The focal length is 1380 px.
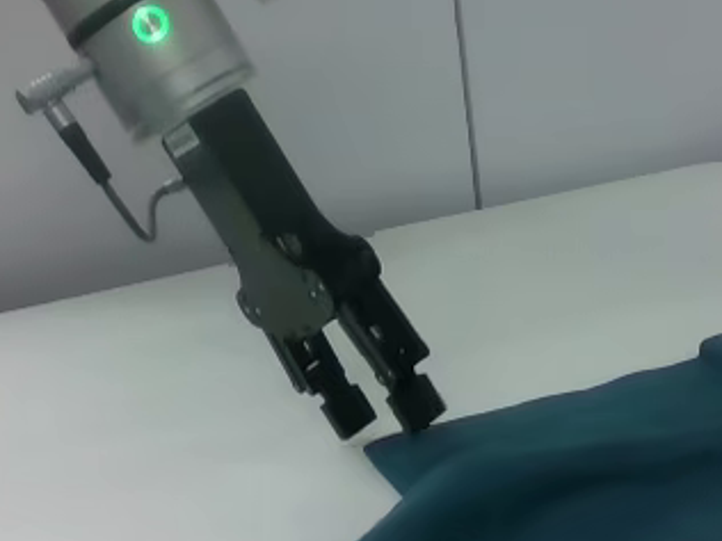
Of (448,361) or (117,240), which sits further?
(117,240)

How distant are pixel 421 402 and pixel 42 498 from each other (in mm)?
176

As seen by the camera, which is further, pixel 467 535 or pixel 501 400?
pixel 501 400

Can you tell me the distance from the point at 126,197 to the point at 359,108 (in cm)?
15.6

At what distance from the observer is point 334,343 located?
710 millimetres

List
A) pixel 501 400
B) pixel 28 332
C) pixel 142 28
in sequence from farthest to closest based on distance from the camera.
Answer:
pixel 28 332 → pixel 501 400 → pixel 142 28

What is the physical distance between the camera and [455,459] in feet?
1.74

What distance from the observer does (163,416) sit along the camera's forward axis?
26.18 inches

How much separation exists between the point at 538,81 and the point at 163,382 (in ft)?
1.11

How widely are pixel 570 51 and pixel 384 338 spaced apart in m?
0.42

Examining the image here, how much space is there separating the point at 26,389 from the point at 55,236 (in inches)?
6.33

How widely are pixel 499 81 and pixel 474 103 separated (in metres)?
0.02

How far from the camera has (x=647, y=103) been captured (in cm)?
91.6

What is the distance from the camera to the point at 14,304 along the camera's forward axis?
2.839ft

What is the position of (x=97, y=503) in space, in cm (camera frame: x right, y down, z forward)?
(-11.2, 9.9, 59.2)

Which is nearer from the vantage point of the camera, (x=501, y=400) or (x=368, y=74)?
(x=501, y=400)

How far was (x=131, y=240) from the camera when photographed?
86.8 centimetres

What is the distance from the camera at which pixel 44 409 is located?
2.269ft

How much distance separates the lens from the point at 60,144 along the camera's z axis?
32.94 inches

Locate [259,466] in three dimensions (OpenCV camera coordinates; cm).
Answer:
(-4.4, 8.6, 60.4)

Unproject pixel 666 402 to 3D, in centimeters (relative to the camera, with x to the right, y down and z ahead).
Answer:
(13.3, 5.8, 60.2)

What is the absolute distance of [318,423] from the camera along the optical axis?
635 millimetres

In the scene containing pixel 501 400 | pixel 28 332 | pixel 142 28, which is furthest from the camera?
pixel 28 332
